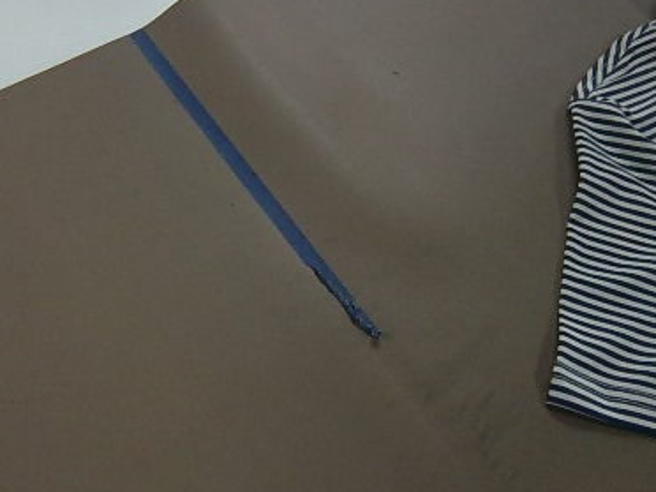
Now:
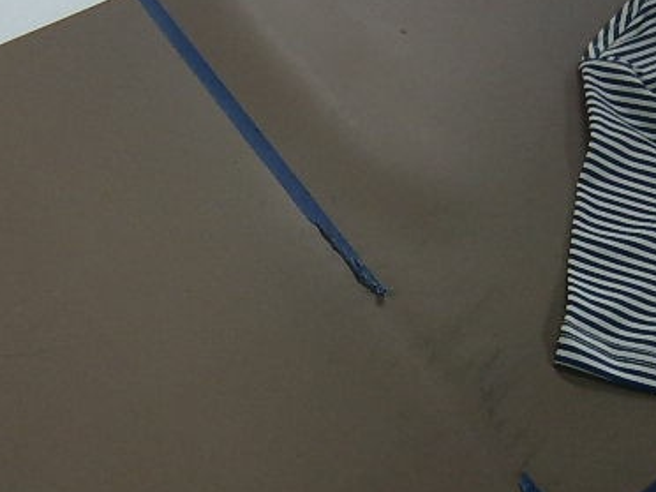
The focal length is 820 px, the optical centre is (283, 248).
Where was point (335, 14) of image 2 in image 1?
[329, 57]
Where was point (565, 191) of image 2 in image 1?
[556, 231]
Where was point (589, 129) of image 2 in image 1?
[579, 170]
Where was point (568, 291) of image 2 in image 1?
[559, 332]
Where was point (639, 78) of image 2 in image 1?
[627, 118]
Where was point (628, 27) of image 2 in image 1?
[616, 66]
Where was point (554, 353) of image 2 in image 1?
[547, 394]
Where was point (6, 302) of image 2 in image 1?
[7, 348]
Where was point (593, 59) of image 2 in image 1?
[582, 99]
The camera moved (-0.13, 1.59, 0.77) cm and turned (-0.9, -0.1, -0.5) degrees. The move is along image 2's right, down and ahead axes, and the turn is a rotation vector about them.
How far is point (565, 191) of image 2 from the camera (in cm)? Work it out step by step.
Same point in image 1: (556, 231)
Lens distortion: small
Without the rotation = (556, 231) rotated by (0.9, 0.1, 0.5) degrees = (558, 220)
Parallax in y = 220 - 191 = 29 px
Pixels from centre = 220 - 248 = -28 px
Depth = (focal length * move down - pixels from centre * move ahead) / parallax = (820 * 1.59 - (-28) * 0.77) / 29 = (1303.8 - (-21.56)) / 29 = 1325.36 / 29 = 45.7 cm
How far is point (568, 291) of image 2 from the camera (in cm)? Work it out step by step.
Same point in image 1: (559, 332)
Lens distortion: small
Without the rotation = (559, 332) rotated by (0.9, 0.1, 0.5) degrees = (559, 321)
Parallax in y = 321 - 291 = 30 px
Pixels from centre = 321 - 248 = 73 px
Depth = (focal length * move down - pixels from centre * move ahead) / parallax = (820 * 1.59 - 73 * 0.77) / 30 = (1303.8 - 56.21) / 30 = 1247.59 / 30 = 41.6 cm
